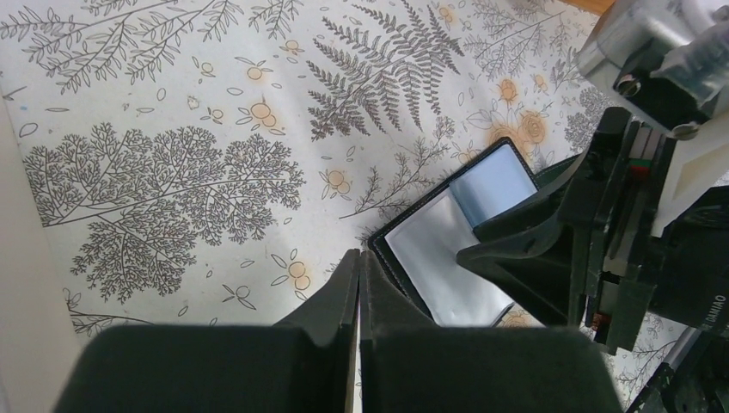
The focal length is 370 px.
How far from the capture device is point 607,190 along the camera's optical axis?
5.27 inches

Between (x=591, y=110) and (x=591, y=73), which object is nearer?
(x=591, y=73)

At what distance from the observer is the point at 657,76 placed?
0.100 m

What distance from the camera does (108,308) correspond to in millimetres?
170

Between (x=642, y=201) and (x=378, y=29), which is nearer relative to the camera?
(x=642, y=201)

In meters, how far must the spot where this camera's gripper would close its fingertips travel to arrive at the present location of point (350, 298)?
0.055

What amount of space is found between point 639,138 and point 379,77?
16.6cm

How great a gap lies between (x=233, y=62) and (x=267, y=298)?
5.48 inches

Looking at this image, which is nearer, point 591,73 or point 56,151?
point 591,73

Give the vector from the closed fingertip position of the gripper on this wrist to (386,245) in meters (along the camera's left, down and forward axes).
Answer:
(-0.015, 0.004, 0.086)

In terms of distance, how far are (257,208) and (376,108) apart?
108mm

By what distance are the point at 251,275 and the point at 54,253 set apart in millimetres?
87

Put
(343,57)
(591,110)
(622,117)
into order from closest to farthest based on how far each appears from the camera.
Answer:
(622,117), (343,57), (591,110)

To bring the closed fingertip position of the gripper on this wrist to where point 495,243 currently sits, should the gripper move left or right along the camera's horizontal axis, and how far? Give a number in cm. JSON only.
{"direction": "right", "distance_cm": 7.5}

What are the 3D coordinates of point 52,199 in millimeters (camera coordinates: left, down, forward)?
(145, -5, 169)

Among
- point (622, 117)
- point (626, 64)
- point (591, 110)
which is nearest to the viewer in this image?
point (626, 64)

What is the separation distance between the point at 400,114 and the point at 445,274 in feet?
0.380

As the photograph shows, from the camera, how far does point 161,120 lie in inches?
7.68

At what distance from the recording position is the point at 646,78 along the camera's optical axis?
10.2cm

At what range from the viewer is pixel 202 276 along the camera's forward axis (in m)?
0.189

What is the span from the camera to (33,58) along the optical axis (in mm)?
176

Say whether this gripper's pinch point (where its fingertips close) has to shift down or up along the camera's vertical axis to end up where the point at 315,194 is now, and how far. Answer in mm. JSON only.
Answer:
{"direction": "up", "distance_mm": 28}

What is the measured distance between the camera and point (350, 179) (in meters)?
0.235

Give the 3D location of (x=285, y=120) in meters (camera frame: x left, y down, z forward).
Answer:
(0.049, -0.054, 0.224)

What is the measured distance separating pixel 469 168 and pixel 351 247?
4.34 inches

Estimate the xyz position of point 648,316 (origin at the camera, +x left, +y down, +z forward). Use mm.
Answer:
(-260, 97, 336)

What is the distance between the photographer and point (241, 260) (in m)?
0.198
